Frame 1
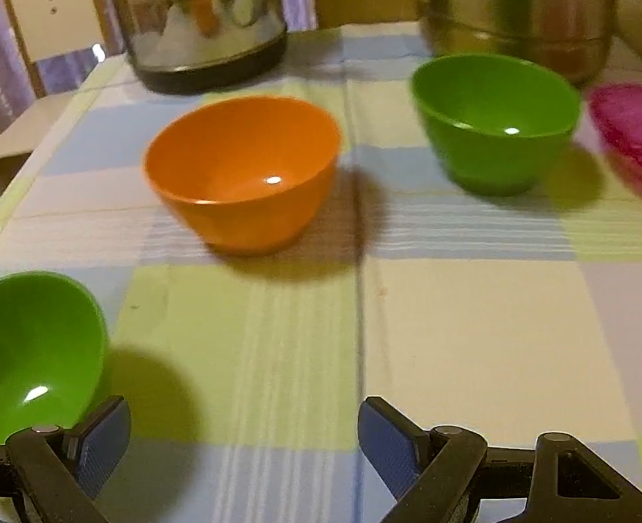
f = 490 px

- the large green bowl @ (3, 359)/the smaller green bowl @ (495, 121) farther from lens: the smaller green bowl
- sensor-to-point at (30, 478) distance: 0.065 meters
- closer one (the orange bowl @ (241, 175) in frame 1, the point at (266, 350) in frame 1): the point at (266, 350) in frame 1
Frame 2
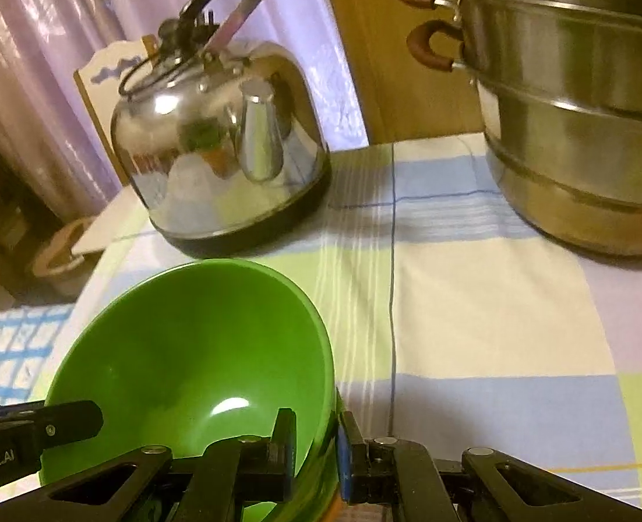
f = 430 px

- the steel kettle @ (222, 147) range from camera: 0.386 meters
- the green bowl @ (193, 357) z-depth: 0.205 meters
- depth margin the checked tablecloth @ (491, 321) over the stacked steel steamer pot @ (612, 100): 0.089 meters
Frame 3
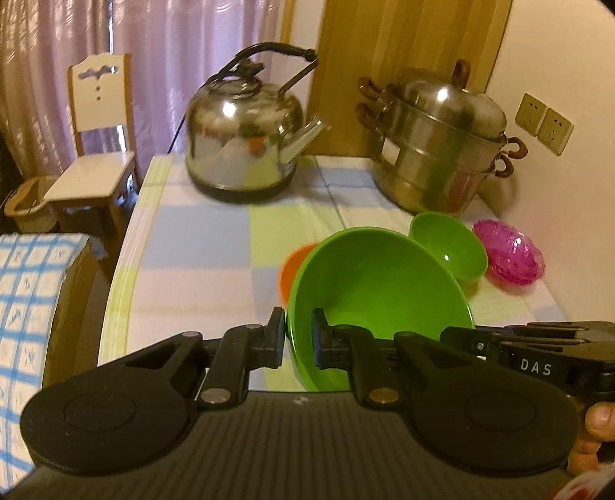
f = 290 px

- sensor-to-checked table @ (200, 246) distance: 0.439 meters
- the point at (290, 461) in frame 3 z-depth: 0.041 meters
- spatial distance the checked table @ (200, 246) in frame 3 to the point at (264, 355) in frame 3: 0.375 meters
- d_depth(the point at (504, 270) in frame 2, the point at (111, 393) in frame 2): 0.169 meters
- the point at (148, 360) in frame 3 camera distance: 0.075 meters
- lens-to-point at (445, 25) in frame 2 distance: 0.401 meters
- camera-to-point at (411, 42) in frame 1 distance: 0.645 meters
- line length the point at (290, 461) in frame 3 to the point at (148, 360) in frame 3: 0.057 meters
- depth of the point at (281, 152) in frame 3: 0.474 meters
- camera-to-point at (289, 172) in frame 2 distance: 0.429 meters
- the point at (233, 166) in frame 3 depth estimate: 0.470 meters
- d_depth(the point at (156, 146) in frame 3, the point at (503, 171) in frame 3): 0.885 meters
